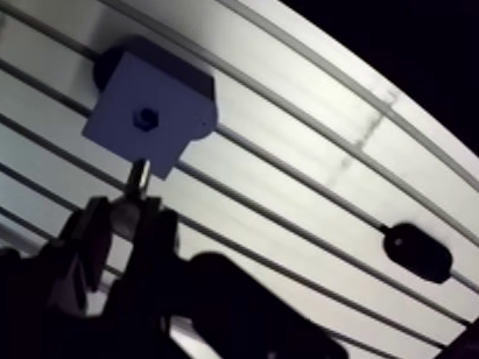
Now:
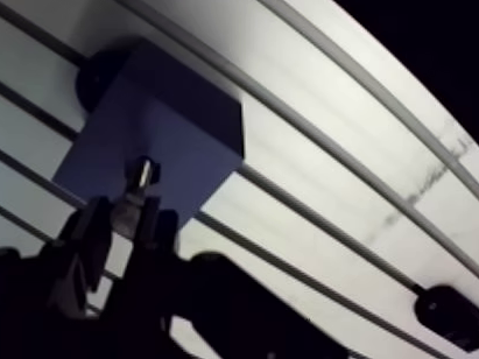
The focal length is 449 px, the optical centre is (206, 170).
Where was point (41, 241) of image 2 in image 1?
[67, 209]
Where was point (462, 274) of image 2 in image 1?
[419, 212]
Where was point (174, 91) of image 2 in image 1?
[164, 64]
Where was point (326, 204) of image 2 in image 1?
[290, 153]
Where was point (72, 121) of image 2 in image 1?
[89, 102]
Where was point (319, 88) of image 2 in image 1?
[271, 60]
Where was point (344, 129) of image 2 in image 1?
[294, 91]
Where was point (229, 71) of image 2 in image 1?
[204, 55]
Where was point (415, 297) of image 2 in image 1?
[382, 236]
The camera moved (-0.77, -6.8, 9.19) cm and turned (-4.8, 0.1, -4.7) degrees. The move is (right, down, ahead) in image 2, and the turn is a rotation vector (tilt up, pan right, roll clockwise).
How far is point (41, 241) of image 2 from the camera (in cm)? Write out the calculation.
In image 1: (67, 209)
Lens distortion: too large to triangulate
Estimated depth ≈ 35.0 cm
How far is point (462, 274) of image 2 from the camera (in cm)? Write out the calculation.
In image 1: (419, 212)
Lens distortion: too large to triangulate
Estimated depth ≈ 34.9 cm
